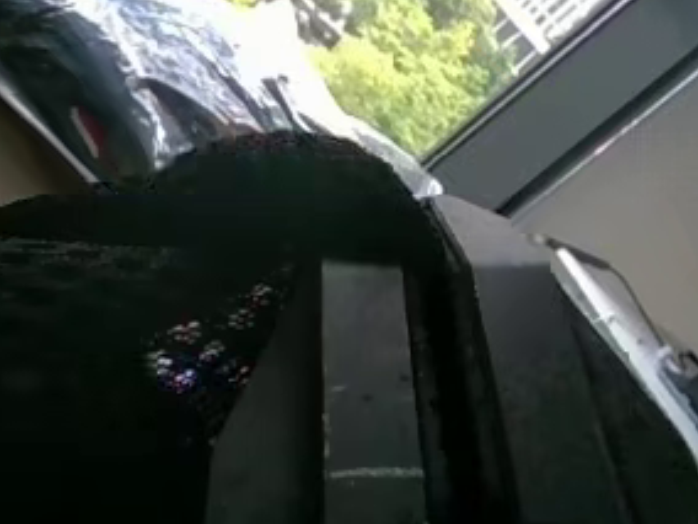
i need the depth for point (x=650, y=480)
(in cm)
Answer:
Roughly 6.7 cm from the viewpoint.
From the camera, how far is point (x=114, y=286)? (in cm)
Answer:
About 10.9 cm.
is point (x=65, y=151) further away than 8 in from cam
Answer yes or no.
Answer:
Yes
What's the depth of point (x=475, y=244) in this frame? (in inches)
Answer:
Approximately 3.4 in.
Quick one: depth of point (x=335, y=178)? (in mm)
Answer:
About 99 mm.
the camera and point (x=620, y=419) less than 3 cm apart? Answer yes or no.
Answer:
No
